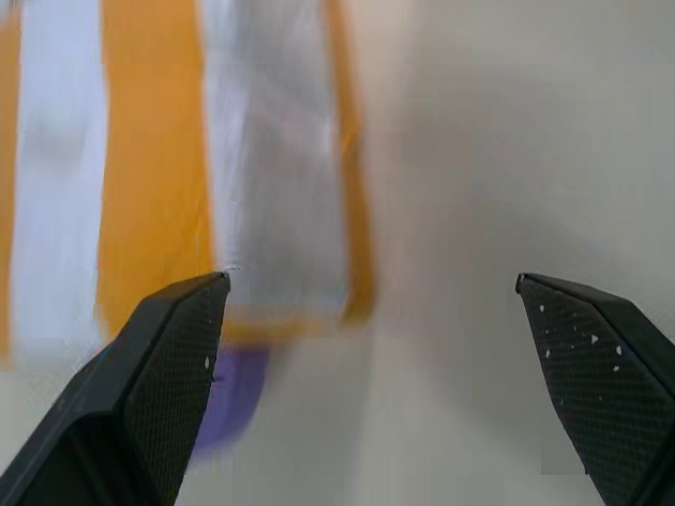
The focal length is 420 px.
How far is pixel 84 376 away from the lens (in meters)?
0.061

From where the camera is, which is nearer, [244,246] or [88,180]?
[244,246]

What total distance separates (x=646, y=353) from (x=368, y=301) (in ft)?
0.421

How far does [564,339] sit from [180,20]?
14.0 cm

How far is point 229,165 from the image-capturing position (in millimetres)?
120

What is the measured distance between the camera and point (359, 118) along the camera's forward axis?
0.653 ft

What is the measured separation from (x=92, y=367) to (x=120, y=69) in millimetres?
119

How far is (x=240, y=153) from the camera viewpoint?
12.2 centimetres

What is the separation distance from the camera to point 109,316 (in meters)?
0.130

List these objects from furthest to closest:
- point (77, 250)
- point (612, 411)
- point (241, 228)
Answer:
point (77, 250) → point (241, 228) → point (612, 411)

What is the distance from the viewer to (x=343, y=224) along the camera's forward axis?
6.55 inches

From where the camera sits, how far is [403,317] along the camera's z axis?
179mm

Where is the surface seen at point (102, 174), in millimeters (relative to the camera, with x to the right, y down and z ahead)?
(-80, -27, 141)

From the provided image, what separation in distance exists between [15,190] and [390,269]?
156mm

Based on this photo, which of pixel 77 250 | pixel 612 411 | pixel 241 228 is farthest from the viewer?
pixel 77 250

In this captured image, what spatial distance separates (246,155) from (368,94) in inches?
3.84

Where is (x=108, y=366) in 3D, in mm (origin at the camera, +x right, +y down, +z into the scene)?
(-34, 17, 61)

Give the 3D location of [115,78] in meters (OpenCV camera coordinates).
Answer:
(-0.076, -0.060, 0.142)

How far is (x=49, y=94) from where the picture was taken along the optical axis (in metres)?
0.158

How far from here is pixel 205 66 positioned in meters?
0.126

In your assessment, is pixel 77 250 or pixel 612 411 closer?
pixel 612 411

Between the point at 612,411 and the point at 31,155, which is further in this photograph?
the point at 31,155
